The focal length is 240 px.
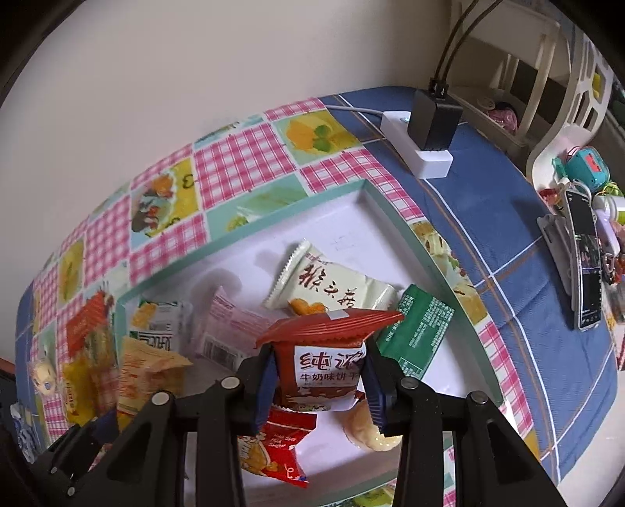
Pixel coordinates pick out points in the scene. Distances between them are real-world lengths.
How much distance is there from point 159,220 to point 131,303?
0.120m

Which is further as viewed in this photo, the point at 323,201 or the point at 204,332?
the point at 323,201

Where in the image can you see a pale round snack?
[369, 429]

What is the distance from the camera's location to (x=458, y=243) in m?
0.208

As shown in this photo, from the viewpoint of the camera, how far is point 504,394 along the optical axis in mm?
143

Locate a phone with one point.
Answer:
[586,257]

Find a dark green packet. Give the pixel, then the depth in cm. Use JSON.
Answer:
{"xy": [416, 332], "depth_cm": 15.3}

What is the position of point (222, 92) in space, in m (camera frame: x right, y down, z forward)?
(-0.143, -0.279, 0.268)

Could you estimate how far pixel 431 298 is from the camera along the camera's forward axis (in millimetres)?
160

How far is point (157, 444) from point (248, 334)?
113 mm

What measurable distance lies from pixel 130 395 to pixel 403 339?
20.5 centimetres

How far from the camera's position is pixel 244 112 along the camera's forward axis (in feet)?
1.028

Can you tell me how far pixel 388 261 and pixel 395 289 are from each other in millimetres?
34

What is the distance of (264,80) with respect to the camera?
279 millimetres

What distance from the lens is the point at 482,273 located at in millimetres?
192

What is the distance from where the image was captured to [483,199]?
22.6cm

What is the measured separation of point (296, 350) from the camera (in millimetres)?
95

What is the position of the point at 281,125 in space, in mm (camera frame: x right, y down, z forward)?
(-51, -219, 303)

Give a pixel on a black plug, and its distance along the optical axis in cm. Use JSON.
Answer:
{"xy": [423, 129], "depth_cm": 20.4}

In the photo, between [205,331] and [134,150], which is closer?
[205,331]

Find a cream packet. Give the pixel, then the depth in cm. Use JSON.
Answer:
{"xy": [332, 288], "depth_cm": 18.0}

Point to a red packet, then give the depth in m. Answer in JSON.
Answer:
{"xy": [273, 448], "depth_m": 0.113}
